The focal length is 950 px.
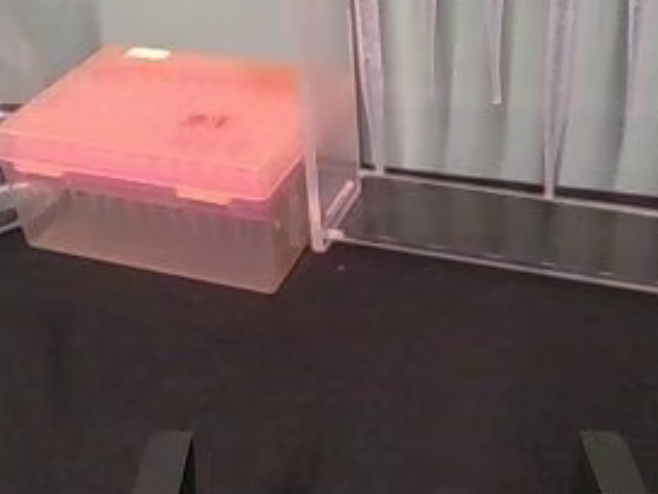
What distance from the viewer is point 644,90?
35.4 centimetres

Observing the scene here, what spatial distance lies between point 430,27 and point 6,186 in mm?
182

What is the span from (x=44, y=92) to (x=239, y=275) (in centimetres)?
11.2

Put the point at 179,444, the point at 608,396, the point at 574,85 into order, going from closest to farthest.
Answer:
the point at 179,444 → the point at 608,396 → the point at 574,85

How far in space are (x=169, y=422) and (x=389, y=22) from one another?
0.18 m

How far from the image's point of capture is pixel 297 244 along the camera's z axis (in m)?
0.36

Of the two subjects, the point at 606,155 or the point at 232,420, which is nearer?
the point at 232,420

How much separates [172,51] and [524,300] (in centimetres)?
18.5

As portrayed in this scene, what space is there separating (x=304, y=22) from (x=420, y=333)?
0.12 meters

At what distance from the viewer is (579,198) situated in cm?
38.2

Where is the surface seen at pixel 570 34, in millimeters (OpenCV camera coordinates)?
(90, -79, 348)

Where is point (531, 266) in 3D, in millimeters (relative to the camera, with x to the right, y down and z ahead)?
(74, 7, 350)

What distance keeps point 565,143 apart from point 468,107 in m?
0.04

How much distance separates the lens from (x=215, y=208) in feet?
1.10

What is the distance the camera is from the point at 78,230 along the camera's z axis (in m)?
0.37

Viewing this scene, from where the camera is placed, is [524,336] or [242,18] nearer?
[524,336]

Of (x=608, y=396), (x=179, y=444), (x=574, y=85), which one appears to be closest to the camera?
(x=179, y=444)

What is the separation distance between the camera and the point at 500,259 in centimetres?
35.5

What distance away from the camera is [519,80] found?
14.53 inches

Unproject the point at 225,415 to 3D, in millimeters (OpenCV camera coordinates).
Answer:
(-32, 52, 303)

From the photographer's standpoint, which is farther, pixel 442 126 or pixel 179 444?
pixel 442 126

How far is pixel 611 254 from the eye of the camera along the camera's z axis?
13.86 inches

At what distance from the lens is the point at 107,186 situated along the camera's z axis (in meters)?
0.35
